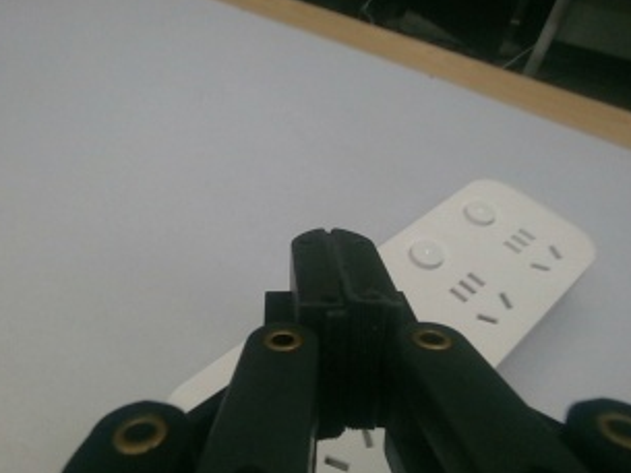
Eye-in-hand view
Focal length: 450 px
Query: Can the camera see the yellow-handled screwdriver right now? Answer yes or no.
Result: No.
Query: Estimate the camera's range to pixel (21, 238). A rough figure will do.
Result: 225mm.
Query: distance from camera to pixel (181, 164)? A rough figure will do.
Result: 279mm.
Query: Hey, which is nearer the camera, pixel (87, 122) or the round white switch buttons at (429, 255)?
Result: The round white switch buttons at (429, 255).
